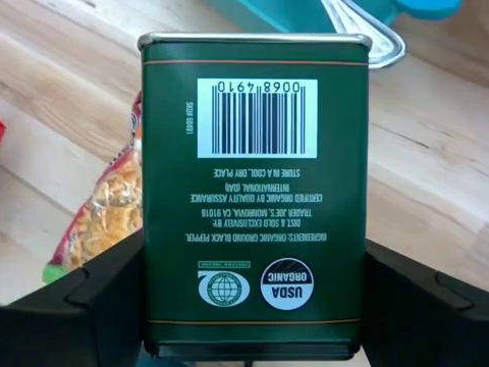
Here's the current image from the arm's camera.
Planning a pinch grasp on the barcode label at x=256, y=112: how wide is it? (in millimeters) Roughly 18 mm
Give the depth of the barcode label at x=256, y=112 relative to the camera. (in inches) Roughly 3.1 in
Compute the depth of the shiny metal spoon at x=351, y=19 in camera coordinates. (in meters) Roughly 0.150 m
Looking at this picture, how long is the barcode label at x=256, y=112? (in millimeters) Roughly 29 mm
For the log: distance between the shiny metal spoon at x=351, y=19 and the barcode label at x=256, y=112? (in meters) Roughly 0.106 m
